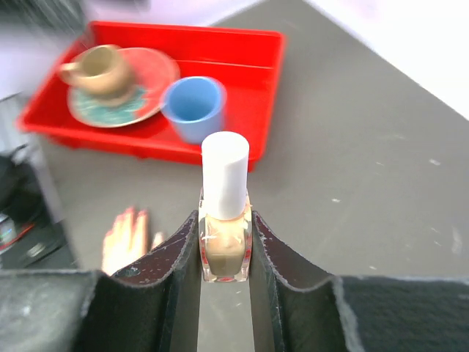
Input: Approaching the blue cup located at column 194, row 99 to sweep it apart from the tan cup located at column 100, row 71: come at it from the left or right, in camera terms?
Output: left
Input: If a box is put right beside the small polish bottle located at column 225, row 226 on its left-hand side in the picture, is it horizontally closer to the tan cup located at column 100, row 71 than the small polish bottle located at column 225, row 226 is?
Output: yes
